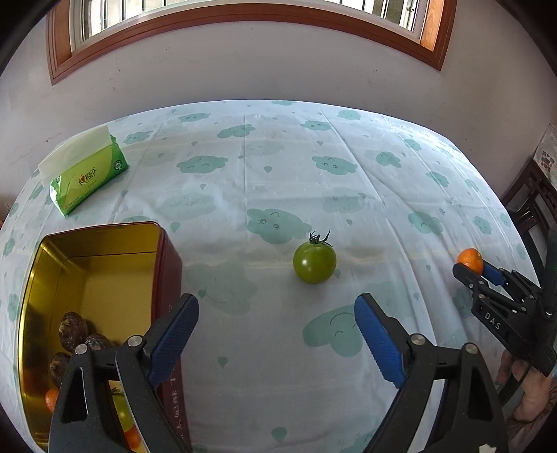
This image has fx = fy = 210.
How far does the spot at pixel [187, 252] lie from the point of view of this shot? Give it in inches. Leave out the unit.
7.6
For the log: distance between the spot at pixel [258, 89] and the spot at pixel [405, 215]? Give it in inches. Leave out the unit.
24.0
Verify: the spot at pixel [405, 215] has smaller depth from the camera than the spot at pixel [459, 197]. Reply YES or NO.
YES
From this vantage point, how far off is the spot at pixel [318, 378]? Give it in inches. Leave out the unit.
5.4
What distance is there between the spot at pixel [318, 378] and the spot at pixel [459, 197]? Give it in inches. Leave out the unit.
15.9
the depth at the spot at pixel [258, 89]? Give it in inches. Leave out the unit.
22.8
